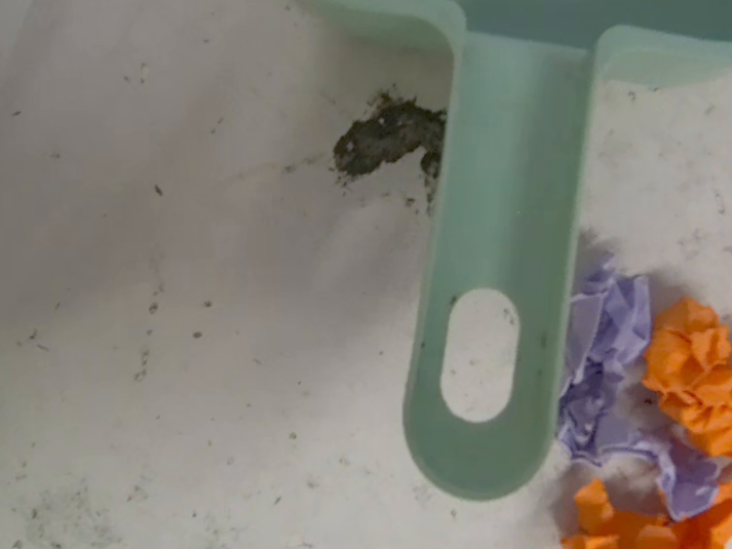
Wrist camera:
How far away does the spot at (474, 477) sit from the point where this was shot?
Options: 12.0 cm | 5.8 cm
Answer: 12.0 cm
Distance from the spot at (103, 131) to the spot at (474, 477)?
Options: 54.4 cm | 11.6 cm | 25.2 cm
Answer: 11.6 cm
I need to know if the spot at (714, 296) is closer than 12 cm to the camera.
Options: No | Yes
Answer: No
